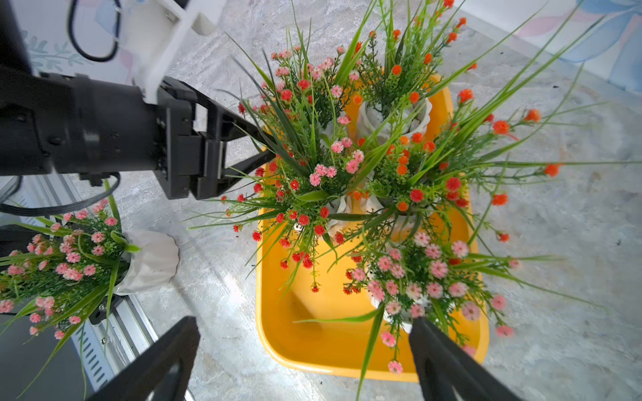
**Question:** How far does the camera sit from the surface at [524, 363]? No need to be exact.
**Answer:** about 0.27 meters

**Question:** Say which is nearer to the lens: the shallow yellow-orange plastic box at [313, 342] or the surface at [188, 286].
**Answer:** the shallow yellow-orange plastic box at [313, 342]

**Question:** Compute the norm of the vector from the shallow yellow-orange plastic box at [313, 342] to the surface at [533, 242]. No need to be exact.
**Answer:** about 0.32 meters

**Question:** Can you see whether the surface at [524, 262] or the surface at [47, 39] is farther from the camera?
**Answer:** the surface at [47, 39]

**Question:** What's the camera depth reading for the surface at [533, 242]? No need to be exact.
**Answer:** about 0.30 meters

